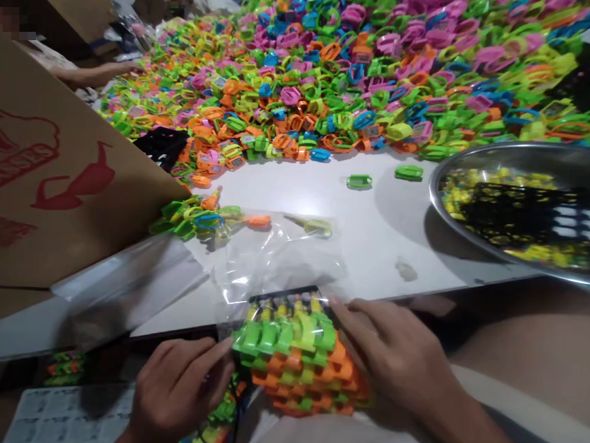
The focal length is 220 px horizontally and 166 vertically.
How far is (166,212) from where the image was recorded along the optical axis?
0.512 meters

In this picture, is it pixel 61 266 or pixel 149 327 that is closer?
pixel 149 327

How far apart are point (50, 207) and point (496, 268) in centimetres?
80.6

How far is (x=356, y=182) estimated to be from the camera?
1.812ft

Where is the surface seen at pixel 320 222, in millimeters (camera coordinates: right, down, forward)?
(53, 1, 466)

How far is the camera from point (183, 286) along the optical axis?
448 mm

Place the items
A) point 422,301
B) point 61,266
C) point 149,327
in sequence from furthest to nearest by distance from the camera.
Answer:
point 422,301
point 61,266
point 149,327

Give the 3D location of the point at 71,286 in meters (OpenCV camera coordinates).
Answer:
(-0.507, 0.194, 0.461)

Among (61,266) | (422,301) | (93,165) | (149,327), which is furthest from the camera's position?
(422,301)

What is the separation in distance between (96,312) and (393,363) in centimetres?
55.1

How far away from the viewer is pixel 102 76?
102.4 cm

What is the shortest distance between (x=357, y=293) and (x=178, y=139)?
635mm

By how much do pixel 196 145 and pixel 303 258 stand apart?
54.3cm

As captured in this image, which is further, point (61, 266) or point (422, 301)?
point (422, 301)

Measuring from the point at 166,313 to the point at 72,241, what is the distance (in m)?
0.282

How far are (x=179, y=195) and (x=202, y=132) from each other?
276 mm

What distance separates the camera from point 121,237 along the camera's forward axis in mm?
490

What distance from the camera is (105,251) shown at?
0.489 m

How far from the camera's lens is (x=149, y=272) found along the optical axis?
0.466 meters

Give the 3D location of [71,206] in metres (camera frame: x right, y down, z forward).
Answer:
(-0.418, -0.038, 0.370)

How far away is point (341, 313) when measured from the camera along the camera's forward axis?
27.6 cm

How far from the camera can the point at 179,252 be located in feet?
1.605

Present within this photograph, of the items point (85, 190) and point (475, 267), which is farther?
point (475, 267)
